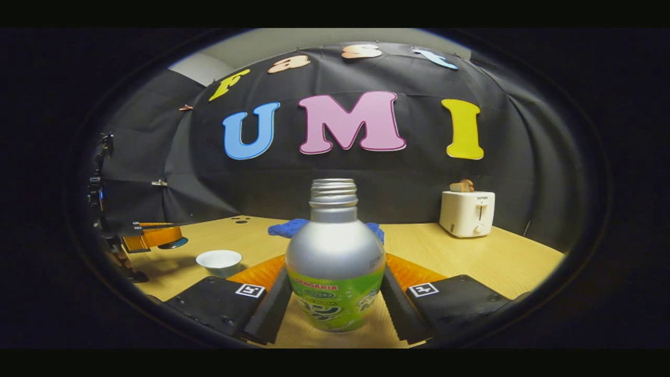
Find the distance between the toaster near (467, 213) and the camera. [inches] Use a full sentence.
The distance from the camera to the toaster near (467, 213) is 13.0 inches.
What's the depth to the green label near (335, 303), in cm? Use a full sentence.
From where the picture was taken, the green label near (335, 303) is about 8.4 centimeters away.
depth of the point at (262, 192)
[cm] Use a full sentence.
The point at (262, 192) has a depth from the camera of 65.3 centimeters.
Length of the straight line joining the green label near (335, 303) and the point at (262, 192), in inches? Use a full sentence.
The real-world distance between the green label near (335, 303) and the point at (262, 192) is approximately 25.7 inches.
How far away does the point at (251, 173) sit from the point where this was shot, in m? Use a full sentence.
The distance from the camera to the point at (251, 173) is 0.630 meters.
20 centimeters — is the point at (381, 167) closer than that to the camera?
No
